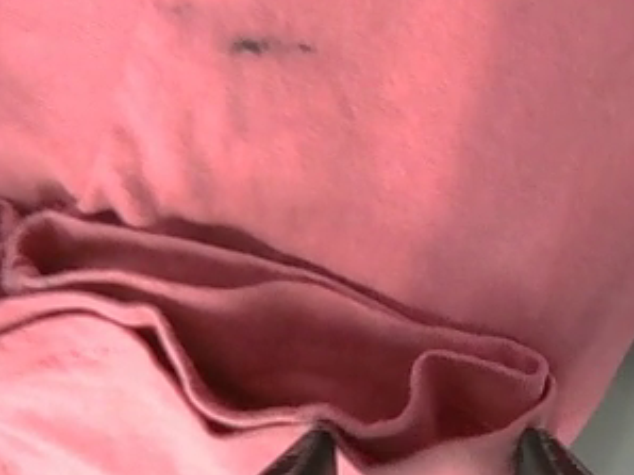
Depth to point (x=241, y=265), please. 15.8 cm.
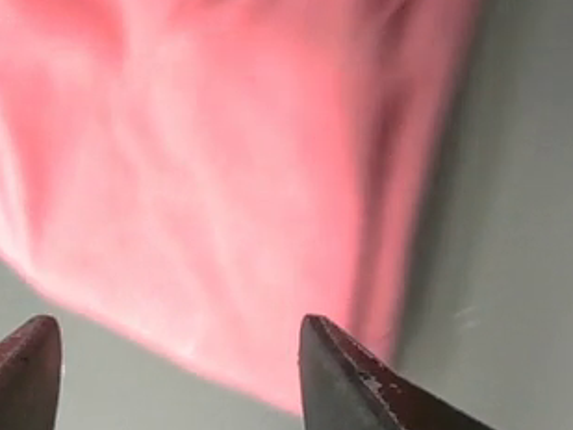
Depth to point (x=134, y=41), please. 21.0 cm.
